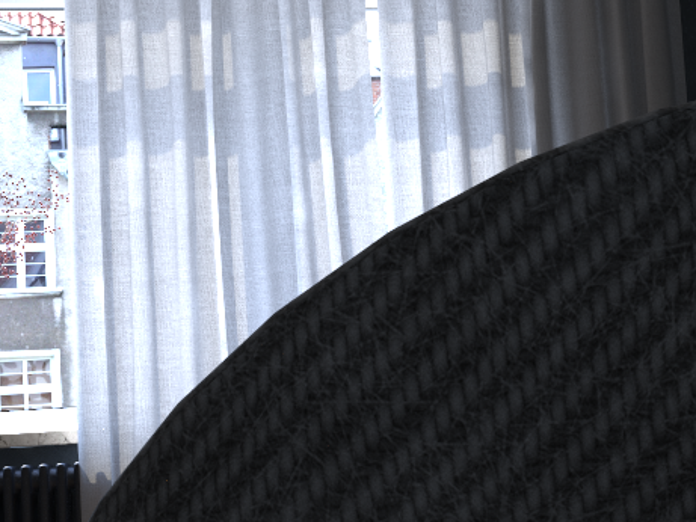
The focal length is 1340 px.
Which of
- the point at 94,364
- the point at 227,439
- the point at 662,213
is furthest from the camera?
the point at 94,364

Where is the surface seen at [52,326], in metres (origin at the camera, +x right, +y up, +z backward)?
(-0.89, -0.20, -4.17)

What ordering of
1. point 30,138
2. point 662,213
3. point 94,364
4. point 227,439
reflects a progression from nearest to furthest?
point 662,213 → point 227,439 → point 94,364 → point 30,138

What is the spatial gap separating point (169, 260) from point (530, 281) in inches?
138

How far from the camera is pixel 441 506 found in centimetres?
35

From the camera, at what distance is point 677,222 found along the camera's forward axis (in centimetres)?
35

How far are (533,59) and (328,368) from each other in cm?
372

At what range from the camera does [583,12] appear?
4.02m

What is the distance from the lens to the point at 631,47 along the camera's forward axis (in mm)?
4083

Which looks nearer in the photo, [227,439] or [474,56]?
[227,439]

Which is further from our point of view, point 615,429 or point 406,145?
point 406,145

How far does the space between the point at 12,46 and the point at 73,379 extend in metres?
1.05

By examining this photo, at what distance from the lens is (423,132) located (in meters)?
3.91

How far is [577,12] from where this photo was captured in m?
4.04

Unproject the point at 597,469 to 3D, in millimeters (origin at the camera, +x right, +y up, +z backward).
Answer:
(66, -56, -350)

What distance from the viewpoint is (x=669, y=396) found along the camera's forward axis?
0.35 metres

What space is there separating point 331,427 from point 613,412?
75mm

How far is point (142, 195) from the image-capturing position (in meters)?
3.86

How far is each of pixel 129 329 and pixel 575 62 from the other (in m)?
1.53

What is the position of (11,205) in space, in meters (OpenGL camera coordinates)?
(-0.95, 0.15, -3.94)

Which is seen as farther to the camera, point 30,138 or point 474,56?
point 30,138

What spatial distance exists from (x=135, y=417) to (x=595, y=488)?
11.4 feet

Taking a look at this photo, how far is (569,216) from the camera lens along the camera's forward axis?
350 mm
